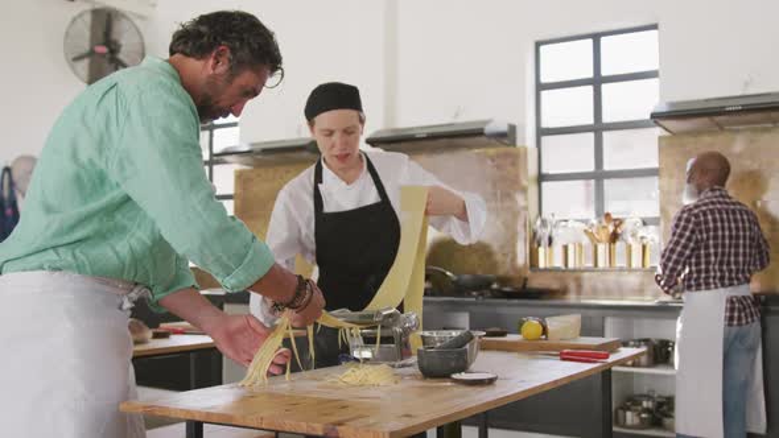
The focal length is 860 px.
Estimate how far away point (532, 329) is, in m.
3.219
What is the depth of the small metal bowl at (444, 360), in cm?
231.4
